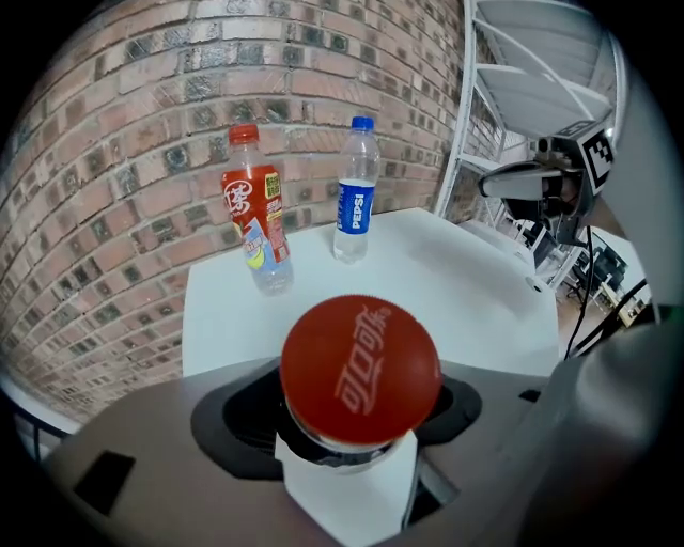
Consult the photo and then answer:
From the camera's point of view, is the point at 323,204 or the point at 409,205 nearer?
the point at 323,204

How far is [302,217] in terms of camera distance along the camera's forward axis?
39.8 cm

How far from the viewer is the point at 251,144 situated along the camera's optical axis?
0.405ft

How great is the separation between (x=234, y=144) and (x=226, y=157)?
7.41 inches

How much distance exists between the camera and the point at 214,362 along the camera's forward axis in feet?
0.54

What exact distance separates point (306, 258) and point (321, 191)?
0.18 metres

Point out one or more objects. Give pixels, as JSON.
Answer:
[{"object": "red cap", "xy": [360, 369]}]

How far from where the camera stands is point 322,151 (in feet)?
1.07

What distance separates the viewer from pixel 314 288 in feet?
0.89

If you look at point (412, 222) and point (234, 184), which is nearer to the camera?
point (234, 184)

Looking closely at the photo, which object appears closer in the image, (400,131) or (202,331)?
(202,331)

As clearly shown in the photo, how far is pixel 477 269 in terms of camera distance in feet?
1.09

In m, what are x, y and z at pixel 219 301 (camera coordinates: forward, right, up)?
(0.235, -0.207, -0.052)

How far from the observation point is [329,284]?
0.919ft

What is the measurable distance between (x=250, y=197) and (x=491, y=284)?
46.9 centimetres

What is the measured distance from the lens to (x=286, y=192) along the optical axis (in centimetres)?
34.1

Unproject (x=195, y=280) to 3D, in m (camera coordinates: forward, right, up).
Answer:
(0.262, -0.298, -0.019)

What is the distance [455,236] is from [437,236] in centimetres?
8.1
